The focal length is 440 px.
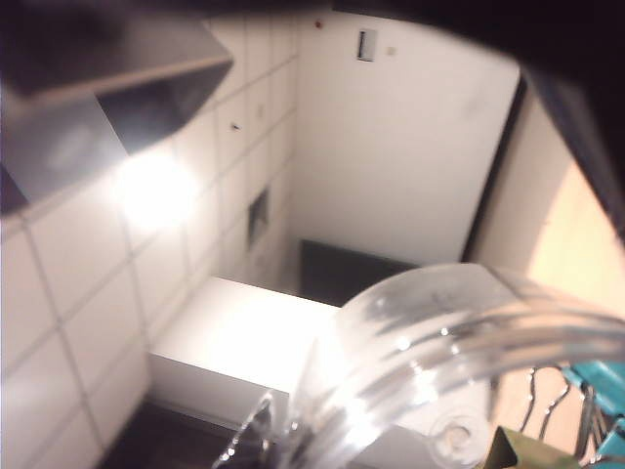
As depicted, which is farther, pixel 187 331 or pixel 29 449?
pixel 187 331

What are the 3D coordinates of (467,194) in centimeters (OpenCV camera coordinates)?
(153.6, -42.8, 465.3)

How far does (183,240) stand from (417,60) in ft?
8.95

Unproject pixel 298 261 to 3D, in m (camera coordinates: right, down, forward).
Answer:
(-0.266, 0.305, 5.254)

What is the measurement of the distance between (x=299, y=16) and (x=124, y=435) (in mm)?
3630

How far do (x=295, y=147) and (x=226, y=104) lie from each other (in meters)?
1.63

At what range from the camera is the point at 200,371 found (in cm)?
288.3

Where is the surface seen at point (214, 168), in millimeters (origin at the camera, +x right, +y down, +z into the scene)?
(-728, -460, 3035)

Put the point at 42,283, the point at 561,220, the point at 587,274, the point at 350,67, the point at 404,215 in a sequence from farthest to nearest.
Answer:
the point at 404,215
the point at 350,67
the point at 42,283
the point at 561,220
the point at 587,274

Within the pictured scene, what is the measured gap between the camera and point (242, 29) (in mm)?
3023

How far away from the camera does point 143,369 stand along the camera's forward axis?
2774 millimetres

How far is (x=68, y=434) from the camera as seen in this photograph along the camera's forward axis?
221.0 centimetres

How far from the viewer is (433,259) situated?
16.545 ft

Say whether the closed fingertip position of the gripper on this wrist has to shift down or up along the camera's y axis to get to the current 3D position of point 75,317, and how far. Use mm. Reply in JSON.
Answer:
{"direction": "down", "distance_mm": 339}

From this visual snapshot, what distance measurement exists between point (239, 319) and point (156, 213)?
42.69 inches

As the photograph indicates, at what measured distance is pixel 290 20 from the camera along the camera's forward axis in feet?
12.39

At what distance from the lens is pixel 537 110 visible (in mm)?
3948

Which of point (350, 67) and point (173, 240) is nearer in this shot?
point (173, 240)

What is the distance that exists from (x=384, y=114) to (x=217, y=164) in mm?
1992

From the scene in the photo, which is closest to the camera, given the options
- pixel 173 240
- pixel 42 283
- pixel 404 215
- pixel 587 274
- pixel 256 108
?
pixel 587 274

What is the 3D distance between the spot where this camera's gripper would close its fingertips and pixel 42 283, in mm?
2081

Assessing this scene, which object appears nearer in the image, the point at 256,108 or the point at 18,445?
the point at 18,445

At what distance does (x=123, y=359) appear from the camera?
99.72 inches

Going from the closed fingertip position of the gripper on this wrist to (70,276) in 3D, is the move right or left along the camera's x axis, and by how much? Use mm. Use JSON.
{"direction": "left", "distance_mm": 1100}

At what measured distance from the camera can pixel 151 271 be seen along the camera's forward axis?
101.78 inches

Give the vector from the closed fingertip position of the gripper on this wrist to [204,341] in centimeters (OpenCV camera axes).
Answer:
(-77.4, 67.6, 290.2)

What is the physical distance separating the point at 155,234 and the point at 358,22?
9.129 feet
